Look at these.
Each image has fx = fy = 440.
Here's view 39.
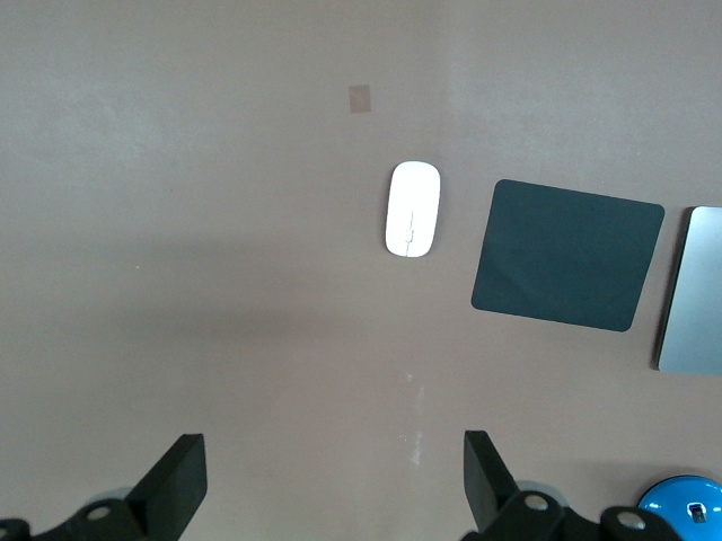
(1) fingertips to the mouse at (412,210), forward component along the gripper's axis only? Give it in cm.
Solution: about 36.4 centimeters
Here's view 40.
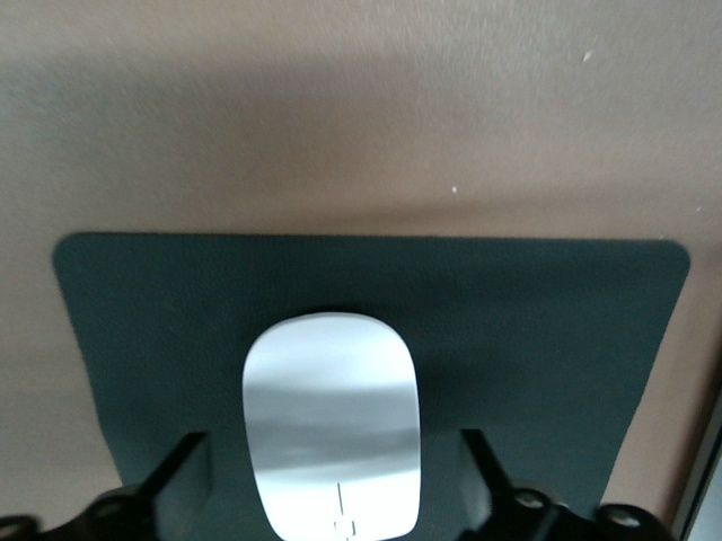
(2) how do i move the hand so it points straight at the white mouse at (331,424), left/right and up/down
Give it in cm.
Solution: left: 0.1 centimeters; up: 1.3 centimeters
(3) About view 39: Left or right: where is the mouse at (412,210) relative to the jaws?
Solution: right
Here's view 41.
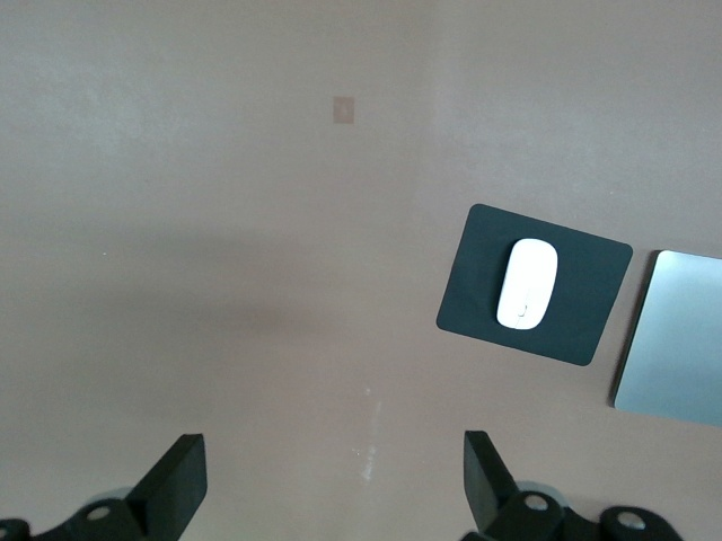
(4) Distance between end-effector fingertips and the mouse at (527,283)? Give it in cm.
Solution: about 41.2 centimeters
